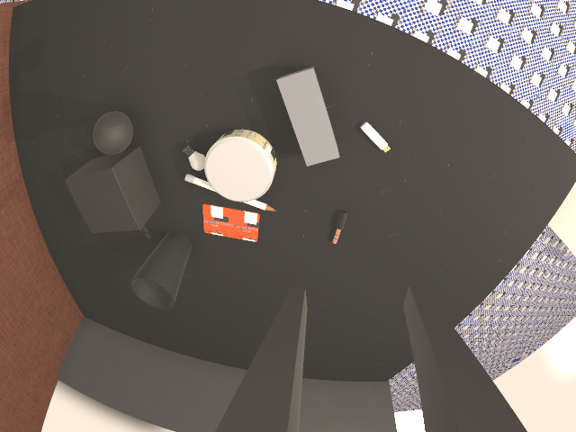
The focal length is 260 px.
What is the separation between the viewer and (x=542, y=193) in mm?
302

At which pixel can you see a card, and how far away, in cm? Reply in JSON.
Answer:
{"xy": [230, 222], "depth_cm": 38.8}

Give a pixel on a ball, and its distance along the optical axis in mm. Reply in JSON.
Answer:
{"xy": [112, 132], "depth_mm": 264}

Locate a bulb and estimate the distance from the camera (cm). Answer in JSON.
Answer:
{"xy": [195, 158], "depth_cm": 31.2}

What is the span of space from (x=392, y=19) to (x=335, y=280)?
91.5 cm

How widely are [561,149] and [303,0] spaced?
0.44 meters

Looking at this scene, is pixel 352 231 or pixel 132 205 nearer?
pixel 132 205

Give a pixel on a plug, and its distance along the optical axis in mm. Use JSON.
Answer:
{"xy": [374, 137], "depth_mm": 289}

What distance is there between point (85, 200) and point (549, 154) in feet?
2.31

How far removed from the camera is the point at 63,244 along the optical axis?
474 mm

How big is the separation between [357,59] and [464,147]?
182 millimetres

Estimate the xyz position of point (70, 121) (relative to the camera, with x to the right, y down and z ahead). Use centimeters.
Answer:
(-35.1, -14.6, 30.4)

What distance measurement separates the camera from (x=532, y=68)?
67.6 centimetres

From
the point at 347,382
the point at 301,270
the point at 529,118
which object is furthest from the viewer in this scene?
the point at 347,382

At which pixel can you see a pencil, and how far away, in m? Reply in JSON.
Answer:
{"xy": [206, 185], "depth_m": 0.344}

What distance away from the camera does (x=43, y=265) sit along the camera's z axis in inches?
19.01

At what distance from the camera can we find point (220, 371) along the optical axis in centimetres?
70.4

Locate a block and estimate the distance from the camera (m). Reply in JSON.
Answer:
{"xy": [309, 116], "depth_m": 0.257}

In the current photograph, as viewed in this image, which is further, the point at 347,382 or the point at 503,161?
the point at 347,382

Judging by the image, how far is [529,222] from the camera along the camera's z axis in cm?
33.9

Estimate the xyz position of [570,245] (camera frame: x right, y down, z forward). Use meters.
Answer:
(1.675, 0.182, 0.918)

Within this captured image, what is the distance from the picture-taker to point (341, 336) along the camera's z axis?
1.841 ft

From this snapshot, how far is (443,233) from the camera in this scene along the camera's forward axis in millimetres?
369
